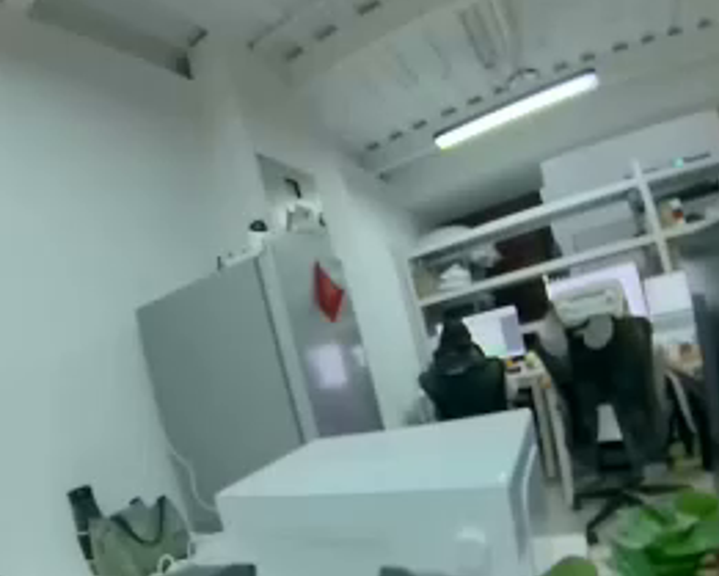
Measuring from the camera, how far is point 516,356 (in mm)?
2804

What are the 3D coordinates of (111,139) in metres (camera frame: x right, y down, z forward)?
(-0.906, -0.594, 1.405)

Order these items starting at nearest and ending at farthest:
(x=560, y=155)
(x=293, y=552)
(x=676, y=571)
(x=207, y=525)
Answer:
1. (x=676, y=571)
2. (x=293, y=552)
3. (x=207, y=525)
4. (x=560, y=155)

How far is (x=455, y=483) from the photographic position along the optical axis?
1.342 feet

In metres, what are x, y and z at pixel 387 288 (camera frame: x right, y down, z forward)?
(0.214, -0.004, 3.253)

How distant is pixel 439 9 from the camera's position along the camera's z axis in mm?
2043

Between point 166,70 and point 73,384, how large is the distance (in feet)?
5.10

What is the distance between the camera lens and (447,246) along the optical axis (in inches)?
147.21

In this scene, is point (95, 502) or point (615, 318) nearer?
point (95, 502)

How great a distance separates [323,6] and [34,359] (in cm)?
213.3

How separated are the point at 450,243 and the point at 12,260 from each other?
127.19 inches

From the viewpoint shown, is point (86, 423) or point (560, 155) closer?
point (86, 423)

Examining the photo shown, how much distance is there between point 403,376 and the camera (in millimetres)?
3022

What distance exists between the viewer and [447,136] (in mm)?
2912

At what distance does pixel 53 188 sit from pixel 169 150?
59.9 centimetres

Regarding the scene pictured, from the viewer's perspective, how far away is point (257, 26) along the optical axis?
2.05 m

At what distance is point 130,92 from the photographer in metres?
1.57

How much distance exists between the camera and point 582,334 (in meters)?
1.56

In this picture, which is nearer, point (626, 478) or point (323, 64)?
point (626, 478)

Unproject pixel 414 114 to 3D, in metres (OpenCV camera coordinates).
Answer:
(0.461, -1.433, 3.425)

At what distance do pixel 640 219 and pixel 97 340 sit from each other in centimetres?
379.1

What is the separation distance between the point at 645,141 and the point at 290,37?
3.31 metres

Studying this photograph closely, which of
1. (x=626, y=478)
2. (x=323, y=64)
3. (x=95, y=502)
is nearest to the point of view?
(x=95, y=502)
